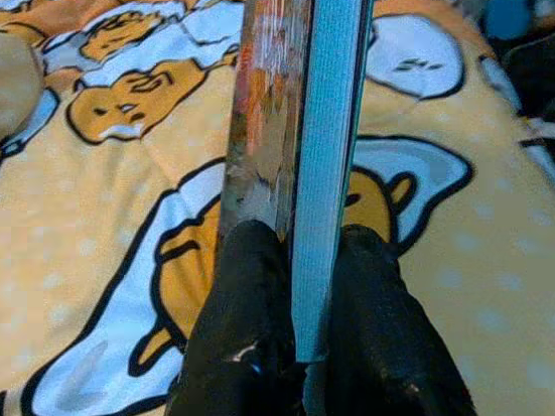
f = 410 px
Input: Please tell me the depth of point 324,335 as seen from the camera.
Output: 7.7 centimeters
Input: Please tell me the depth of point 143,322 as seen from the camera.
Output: 21.4 centimeters
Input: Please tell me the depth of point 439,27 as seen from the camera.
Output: 38.7 centimeters
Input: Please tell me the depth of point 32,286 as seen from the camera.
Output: 23.7 centimeters
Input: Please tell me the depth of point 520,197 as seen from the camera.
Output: 24.5 centimeters
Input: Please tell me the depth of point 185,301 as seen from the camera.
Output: 21.7 centimeters
